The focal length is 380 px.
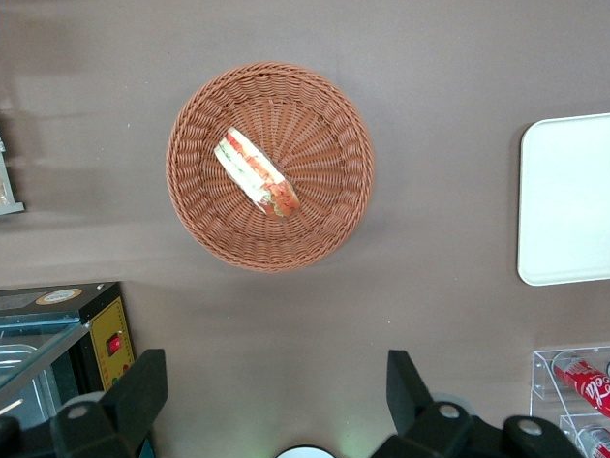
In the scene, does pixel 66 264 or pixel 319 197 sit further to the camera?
pixel 66 264

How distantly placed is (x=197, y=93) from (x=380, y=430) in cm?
65.2

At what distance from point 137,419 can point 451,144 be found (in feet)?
1.87

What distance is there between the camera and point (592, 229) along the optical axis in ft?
1.98

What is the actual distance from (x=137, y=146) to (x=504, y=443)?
60.8 cm

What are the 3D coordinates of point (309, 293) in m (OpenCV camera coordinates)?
(0.007, 0.110, 0.633)

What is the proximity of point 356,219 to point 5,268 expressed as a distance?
589 millimetres

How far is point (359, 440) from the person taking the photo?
2.276 feet

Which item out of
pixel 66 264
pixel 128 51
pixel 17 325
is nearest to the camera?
pixel 17 325

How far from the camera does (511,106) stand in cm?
56.6

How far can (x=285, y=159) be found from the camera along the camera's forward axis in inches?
22.71

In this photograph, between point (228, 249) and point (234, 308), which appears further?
point (234, 308)

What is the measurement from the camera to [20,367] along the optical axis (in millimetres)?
420

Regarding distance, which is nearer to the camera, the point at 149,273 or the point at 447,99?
the point at 447,99

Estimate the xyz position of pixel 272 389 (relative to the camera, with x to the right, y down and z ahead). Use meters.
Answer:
(-0.059, 0.291, 0.672)

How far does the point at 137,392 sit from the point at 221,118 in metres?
0.49

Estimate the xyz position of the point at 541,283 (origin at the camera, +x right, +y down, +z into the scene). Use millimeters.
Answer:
(395, 91, 619)

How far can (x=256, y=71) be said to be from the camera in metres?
0.51

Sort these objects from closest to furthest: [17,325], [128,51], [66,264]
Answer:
[17,325] → [128,51] → [66,264]

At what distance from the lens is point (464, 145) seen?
0.58 meters

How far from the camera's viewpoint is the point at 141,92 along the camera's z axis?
56.7cm

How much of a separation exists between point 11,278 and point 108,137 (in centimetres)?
30.0

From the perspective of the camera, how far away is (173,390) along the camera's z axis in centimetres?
67.5
